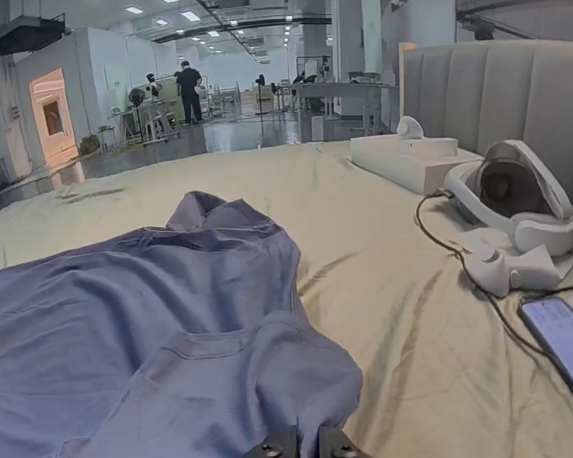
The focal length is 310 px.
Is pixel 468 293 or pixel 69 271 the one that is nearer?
pixel 468 293

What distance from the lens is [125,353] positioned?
230 millimetres

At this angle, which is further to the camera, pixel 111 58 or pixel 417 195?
pixel 111 58

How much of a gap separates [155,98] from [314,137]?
14.118 ft

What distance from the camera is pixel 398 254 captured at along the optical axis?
39.1 centimetres

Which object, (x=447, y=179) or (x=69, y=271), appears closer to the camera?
(x=69, y=271)

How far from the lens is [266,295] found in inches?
11.39

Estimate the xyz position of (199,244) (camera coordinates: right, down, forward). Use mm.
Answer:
(-120, 19, 426)

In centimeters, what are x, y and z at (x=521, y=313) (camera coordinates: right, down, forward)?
(25.7, 7.9, 27.0)

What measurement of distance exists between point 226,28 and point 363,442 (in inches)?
311.56

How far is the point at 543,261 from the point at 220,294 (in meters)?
0.386

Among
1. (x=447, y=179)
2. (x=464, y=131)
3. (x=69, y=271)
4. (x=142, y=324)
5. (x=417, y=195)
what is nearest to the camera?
(x=142, y=324)

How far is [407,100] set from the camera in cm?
103.1

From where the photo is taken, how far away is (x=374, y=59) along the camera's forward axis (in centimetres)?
363.3

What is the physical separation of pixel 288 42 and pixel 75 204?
7.167m

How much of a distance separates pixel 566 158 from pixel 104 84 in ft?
25.782

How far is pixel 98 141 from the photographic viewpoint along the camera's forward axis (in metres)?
6.039

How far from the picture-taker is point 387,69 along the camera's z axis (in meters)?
3.475

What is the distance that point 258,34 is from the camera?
6.451m

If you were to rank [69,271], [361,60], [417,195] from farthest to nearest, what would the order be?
[361,60]
[417,195]
[69,271]

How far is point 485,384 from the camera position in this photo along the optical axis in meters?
0.201

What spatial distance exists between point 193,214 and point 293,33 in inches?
293.36

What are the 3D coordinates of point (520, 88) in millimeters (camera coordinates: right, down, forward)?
(458, -319, 492)
